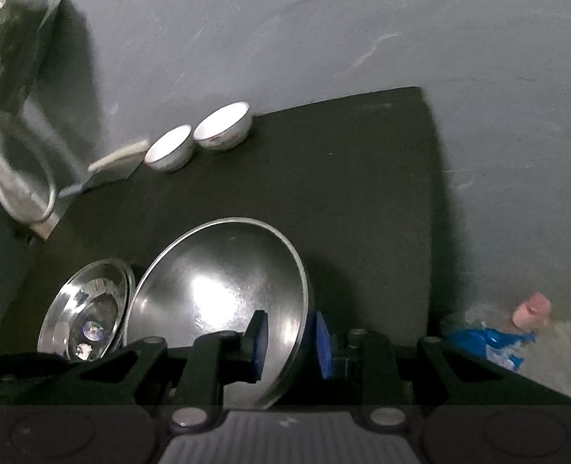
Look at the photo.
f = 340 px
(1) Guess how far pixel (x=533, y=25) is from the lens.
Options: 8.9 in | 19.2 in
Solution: 8.9 in
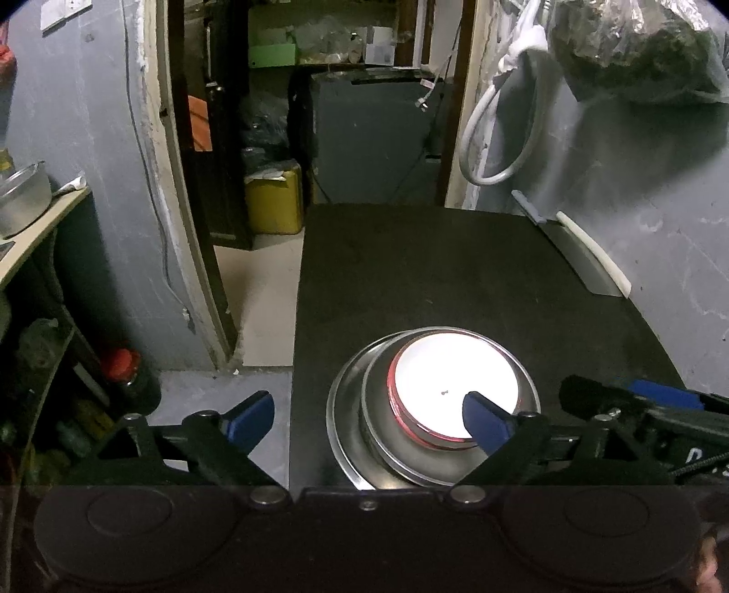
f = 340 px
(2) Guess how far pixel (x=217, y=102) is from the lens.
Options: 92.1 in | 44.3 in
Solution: 44.3 in
